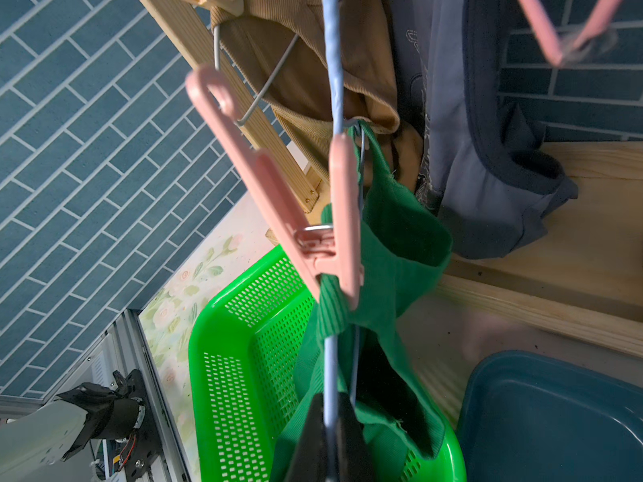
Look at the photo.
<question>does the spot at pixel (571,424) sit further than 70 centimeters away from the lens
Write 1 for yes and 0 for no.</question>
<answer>0</answer>
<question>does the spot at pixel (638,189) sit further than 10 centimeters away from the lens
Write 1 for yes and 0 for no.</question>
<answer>1</answer>
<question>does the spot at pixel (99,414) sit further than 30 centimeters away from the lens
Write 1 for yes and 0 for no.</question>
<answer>1</answer>
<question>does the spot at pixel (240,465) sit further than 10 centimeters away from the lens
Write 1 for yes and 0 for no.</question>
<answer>1</answer>
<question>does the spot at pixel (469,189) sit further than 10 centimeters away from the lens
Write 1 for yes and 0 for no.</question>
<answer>1</answer>
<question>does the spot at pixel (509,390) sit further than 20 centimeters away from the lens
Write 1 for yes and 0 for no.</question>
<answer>1</answer>
